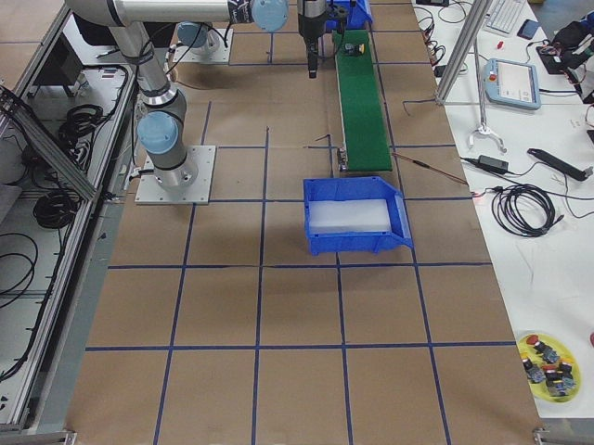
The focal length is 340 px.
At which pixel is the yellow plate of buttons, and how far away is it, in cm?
(553, 372), 95.1 cm
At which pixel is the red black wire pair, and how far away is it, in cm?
(419, 163), 125.6 cm
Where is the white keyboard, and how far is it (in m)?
(503, 19), 1.770 m
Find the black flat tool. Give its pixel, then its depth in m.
(568, 169), 1.319 m
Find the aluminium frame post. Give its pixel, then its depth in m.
(473, 21), 1.108 m
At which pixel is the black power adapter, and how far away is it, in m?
(498, 165), 1.315 m
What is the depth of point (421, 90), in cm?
144.4
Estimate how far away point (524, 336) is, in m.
1.010
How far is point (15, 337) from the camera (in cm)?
158.9
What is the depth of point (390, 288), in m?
1.025
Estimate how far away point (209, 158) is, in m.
1.259
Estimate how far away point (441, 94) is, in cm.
136.4
